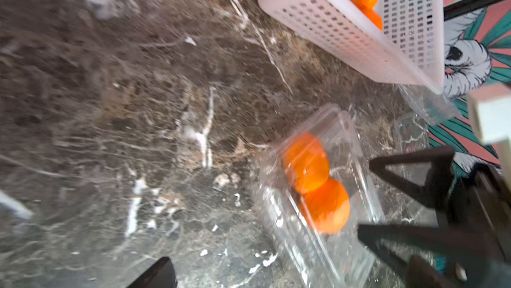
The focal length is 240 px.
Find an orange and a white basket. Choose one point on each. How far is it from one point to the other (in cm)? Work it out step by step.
Orange: at (325, 202), depth ≈ 25.3 cm
White basket: at (398, 54), depth ≈ 26.1 cm
Difference in the image plane ≈ 17.1 cm
Depth difference = 26.1 − 25.3 = 0.8 cm
Straight-line distance = √(difference in the image plane² + depth difference²) = √(17.1² + 0.8²) = 17.1 cm
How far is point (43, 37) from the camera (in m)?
0.15
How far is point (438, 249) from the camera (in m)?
0.15
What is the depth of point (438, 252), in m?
0.15
